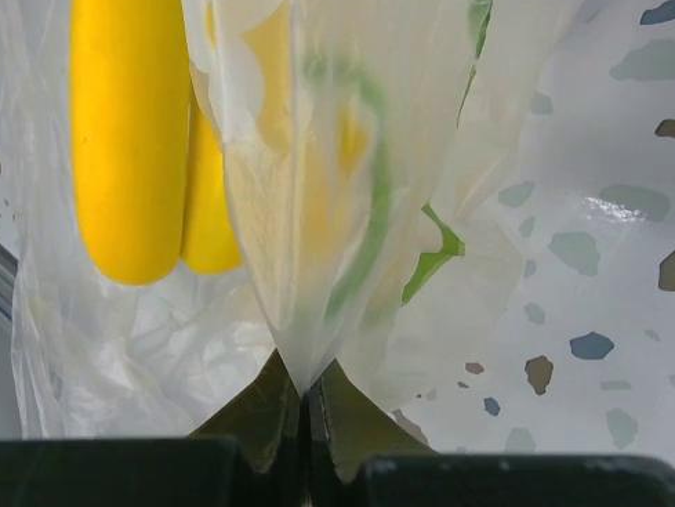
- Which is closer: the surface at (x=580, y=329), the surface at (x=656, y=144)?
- the surface at (x=656, y=144)
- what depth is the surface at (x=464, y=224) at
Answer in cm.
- approx. 22.1 centimetres
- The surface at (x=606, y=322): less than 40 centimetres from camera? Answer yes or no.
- yes
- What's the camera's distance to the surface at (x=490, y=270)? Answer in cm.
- approx. 22.3 centimetres
